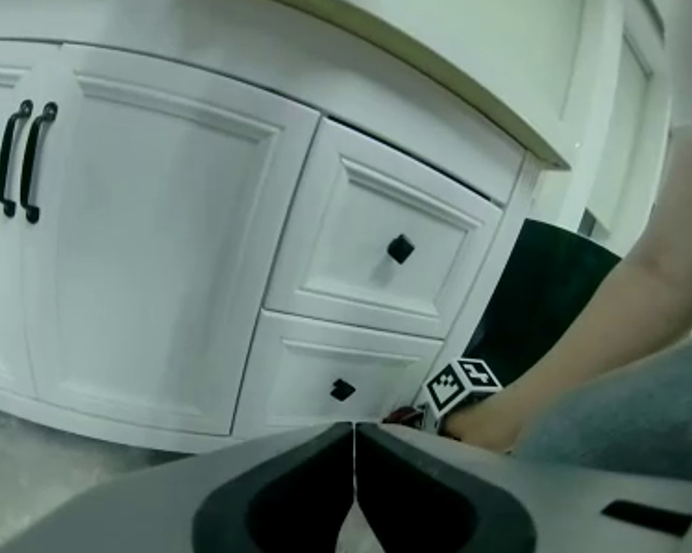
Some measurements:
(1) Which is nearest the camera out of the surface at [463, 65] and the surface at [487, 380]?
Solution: The surface at [463, 65].
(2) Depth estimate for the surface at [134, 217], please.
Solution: 0.243 m.
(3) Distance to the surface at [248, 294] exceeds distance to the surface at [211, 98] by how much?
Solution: 0.075 m.
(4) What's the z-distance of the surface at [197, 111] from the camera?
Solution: 0.232 m.
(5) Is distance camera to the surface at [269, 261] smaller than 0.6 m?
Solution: Yes.
